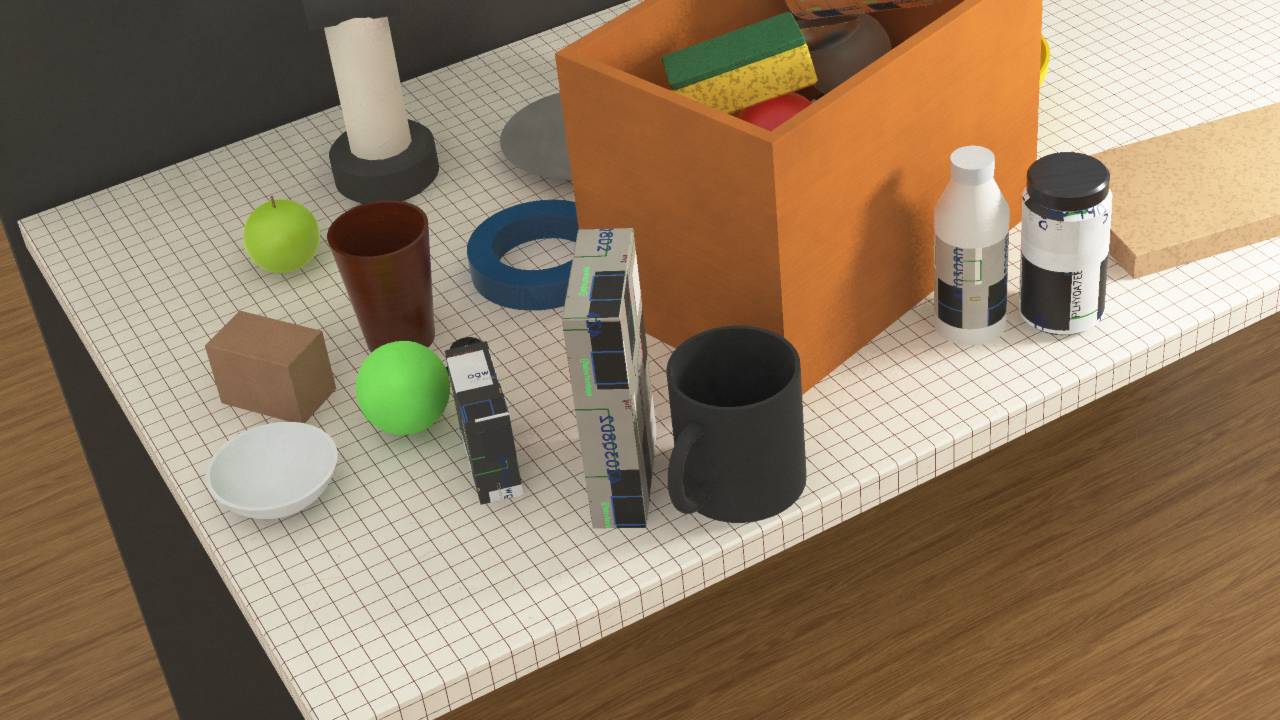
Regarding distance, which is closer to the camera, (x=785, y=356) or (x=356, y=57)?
(x=785, y=356)

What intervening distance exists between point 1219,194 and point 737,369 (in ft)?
1.434

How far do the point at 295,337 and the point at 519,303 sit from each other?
0.182m

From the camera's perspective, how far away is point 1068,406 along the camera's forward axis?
1400 mm

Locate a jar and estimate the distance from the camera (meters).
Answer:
(1065,243), 1.370 meters

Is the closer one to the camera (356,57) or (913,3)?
(913,3)

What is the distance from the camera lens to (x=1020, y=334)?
4.702ft

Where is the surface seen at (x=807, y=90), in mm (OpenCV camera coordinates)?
(136, -218, 1596)

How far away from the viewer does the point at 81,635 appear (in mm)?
2309

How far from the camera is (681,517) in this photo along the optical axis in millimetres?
1315

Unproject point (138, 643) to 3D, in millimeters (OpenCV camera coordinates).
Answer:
(-583, 330, 2289)

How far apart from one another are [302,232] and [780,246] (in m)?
0.434

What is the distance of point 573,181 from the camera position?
4.723 feet

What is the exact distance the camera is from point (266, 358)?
1.402 m

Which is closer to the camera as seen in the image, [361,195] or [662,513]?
[662,513]

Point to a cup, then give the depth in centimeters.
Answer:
(390, 279), 142.3 centimeters

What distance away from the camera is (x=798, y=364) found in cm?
127.4

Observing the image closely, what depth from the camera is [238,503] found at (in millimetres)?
1357

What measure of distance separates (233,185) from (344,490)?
0.428 metres
